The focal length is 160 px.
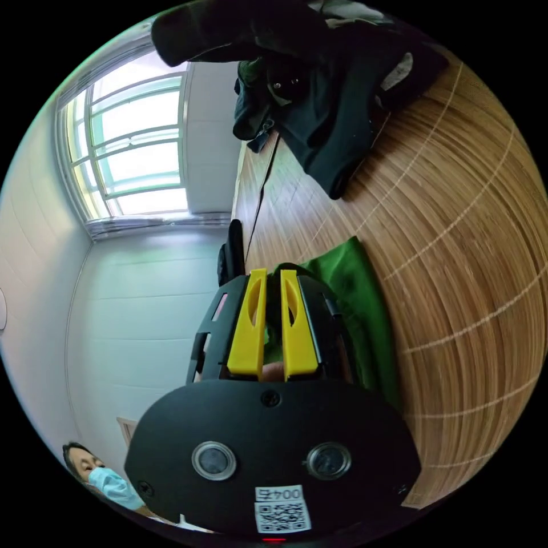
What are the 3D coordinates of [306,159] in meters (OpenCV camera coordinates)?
(0.055, -0.212, 0.234)

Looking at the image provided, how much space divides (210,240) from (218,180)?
1.031m

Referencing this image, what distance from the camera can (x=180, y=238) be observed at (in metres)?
2.465

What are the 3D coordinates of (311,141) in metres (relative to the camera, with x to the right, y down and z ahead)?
(0.062, -0.239, 0.214)

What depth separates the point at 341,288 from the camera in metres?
0.197

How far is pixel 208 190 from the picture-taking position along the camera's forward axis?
2.111 m

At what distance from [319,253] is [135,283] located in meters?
2.726

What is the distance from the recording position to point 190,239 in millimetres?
2517

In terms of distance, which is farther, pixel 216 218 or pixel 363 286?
pixel 216 218

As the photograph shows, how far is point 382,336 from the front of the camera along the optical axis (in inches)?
5.50

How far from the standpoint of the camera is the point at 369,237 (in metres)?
0.167

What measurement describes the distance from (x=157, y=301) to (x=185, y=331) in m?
0.610

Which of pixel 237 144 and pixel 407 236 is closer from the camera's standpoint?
pixel 407 236

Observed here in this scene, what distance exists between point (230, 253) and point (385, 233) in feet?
3.150

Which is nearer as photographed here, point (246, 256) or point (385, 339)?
point (385, 339)

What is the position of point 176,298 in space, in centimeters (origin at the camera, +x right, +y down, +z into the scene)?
(-139.7, 26.8, 197.8)

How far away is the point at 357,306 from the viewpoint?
6.89 inches

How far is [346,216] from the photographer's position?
0.646 ft

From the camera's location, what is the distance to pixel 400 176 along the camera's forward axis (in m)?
0.113

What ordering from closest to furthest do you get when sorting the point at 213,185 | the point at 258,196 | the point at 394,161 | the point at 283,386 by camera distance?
the point at 283,386 → the point at 394,161 → the point at 258,196 → the point at 213,185

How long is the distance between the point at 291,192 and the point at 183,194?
2.677 meters

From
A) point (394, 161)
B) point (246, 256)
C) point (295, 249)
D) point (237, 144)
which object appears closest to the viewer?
point (394, 161)

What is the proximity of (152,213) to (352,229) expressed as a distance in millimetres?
3271
